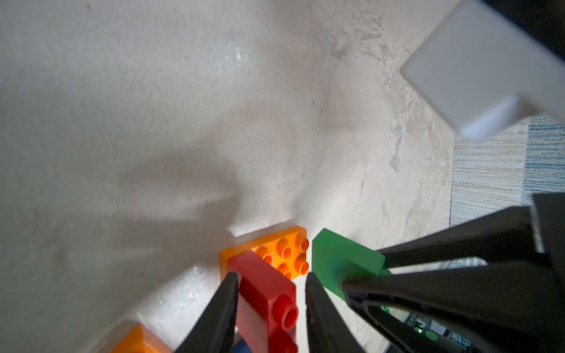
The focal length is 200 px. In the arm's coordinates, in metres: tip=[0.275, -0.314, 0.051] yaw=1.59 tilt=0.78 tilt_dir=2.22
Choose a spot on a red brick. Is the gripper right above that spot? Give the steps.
Red brick: at (266, 294)
Spot straight below the gripper: (273, 282)
Offset right in the image ≈ -0.011 m
Offset up in the image ≈ 0.004 m
Image right, in the arm's axes = (cos(yaw), sin(yaw)) = (cos(1.59), sin(1.59)) = (-0.019, 1.000)
Image up, in the arm's axes = (-sin(yaw), cos(yaw)) = (-1.000, -0.019)
Move = offset right × image right + offset up × image up = -0.011 × (-0.019, 1.000) + 0.004 × (-1.000, -0.019) = (-0.004, -0.011) m
Goal = tip + move = (0.275, -0.314) + (-0.004, -0.011) = (0.271, -0.325) m
Length of the move = √((-0.004)² + (-0.011)²) = 0.012 m
Lined up (within 0.02 m)? 0.012 < 0.02, so yes
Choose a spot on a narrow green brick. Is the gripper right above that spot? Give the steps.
Narrow green brick: at (342, 260)
Spot straight below the gripper: (273, 282)
Offset right in the image ≈ 0.043 m
Offset up in the image ≈ 0.001 m
Image right, in the arm's axes = (cos(yaw), sin(yaw)) = (cos(1.59), sin(1.59)) = (-0.019, 1.000)
Image up, in the arm's axes = (-sin(yaw), cos(yaw)) = (-1.000, -0.019)
Move = offset right × image right + offset up × image up = 0.043 × (-0.019, 1.000) + 0.001 × (-1.000, -0.019) = (-0.002, 0.043) m
Goal = tip + move = (0.275, -0.314) + (-0.002, 0.043) = (0.273, -0.271) m
Length of the move = √((-0.002)² + 0.043²) = 0.043 m
Lined up (within 0.02 m)? 0.043 ≥ 0.02, so no
